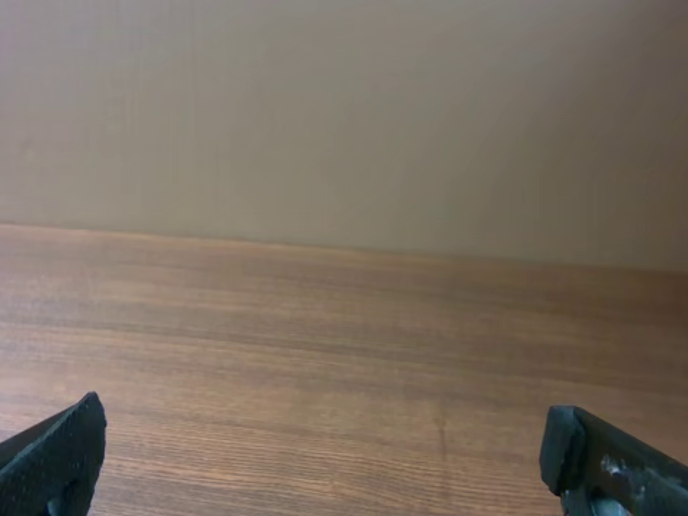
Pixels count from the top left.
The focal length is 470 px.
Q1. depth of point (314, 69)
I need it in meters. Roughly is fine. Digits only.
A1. 0.54

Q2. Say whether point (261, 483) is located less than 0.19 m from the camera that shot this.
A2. No.

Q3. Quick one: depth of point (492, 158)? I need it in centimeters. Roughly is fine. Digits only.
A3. 58

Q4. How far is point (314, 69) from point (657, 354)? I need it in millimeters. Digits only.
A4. 469

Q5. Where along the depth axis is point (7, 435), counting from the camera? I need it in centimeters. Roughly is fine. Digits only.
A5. 31

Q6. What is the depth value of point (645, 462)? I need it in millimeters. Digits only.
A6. 71

